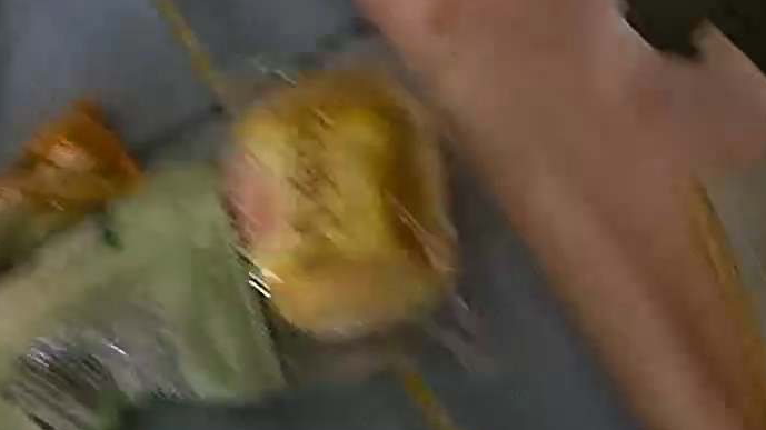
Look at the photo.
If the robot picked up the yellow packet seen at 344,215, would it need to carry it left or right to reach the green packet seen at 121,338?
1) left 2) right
1
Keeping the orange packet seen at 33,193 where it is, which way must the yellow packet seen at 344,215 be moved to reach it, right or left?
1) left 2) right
1
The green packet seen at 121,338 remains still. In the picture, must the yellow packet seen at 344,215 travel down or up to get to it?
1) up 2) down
2
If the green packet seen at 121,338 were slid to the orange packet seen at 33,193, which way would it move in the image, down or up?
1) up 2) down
1
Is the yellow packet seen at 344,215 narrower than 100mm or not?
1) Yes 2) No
1
